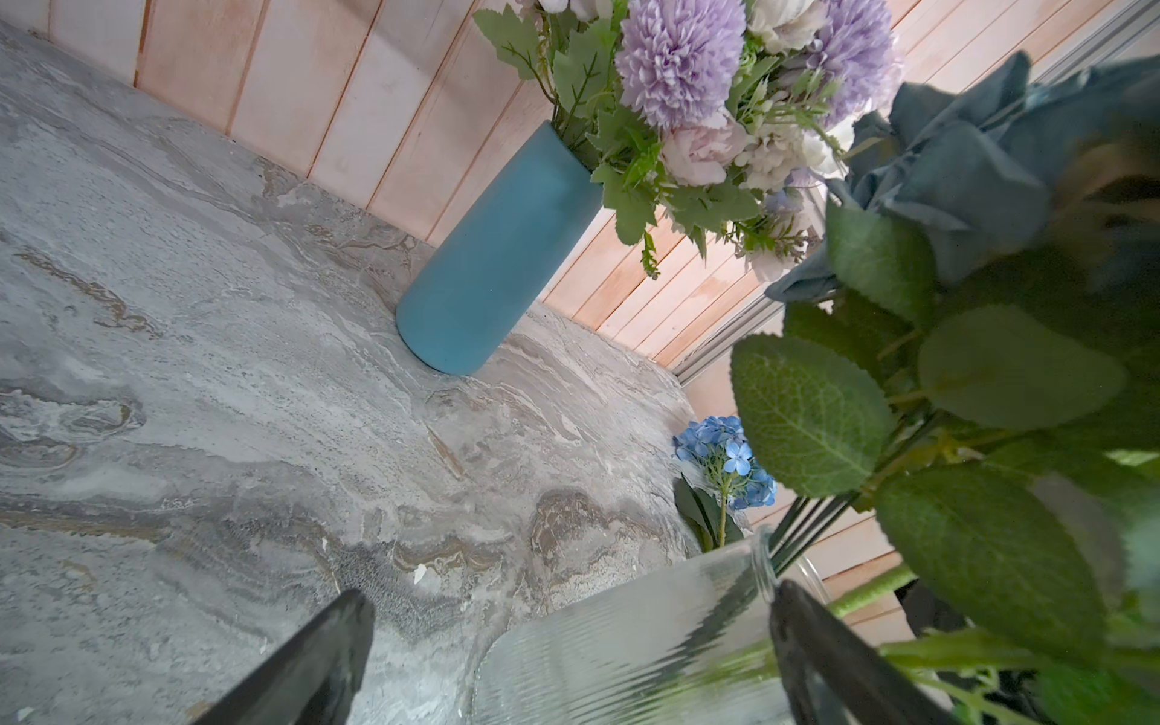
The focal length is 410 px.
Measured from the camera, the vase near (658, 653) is 8 in away.
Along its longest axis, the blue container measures 8 in.
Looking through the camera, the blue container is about 13 in away.
